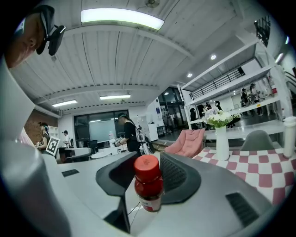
Pixel <134, 60> and pixel <186, 77>: how much farther off is the second one? A rough figure will do.
14 ft

I'm wondering how far pixel <152, 97> is from pixel <178, 60>. A rough figure will do.
8 ft

If I'm looking through this camera, how far away is pixel <178, 60>? A rough figure will do.
6 ft

Tell me the distance between the camera and pixel <195, 115>. A rough figure will do.
8 ft

I need the actual distance from pixel <186, 77> to pixel <160, 80>, not the on-screen one. A rough figure will do.
17 ft

For this image, is the camera closer to pixel <160, 80> or not, when compared with pixel <200, 70>? Return a boolean.
true

